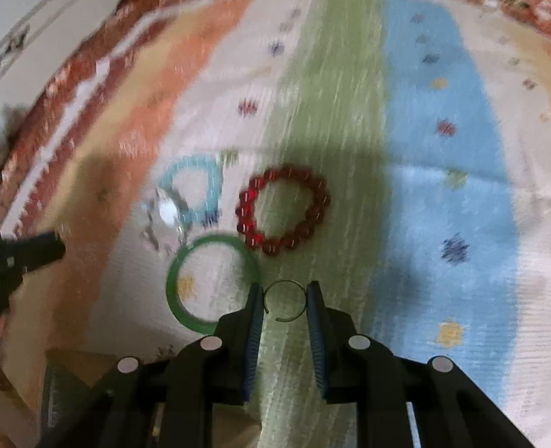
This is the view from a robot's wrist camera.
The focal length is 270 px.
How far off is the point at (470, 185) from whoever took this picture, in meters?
Somewhere near 0.176m.
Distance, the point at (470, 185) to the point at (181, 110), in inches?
Estimated: 11.6in.
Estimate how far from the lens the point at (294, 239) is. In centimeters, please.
Close to 19.1cm.
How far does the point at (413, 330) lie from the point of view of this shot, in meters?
Approximately 0.150m.
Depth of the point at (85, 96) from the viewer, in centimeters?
Somewhere near 37.6cm.
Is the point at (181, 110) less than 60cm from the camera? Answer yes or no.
yes
